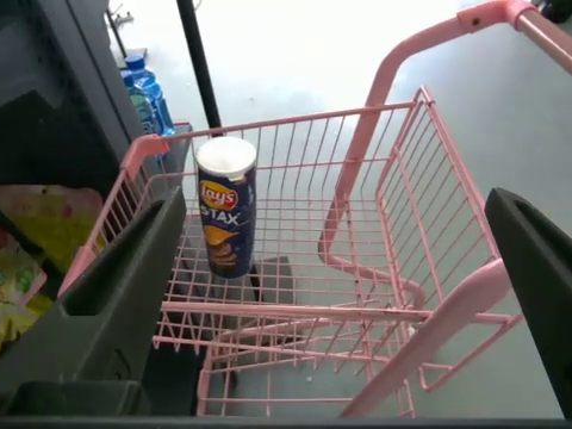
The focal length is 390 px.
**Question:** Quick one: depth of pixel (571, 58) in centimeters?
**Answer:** 31.8

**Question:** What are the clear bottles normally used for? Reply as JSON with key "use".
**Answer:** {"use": "holding drinks"}

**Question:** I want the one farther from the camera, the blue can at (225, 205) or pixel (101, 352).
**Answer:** blue can at (225, 205)

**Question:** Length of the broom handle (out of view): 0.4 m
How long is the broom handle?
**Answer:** The broom handle is 0.4 m long.

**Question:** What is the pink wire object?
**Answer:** A shopping cart

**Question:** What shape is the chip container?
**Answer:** It is a tall cylinder.

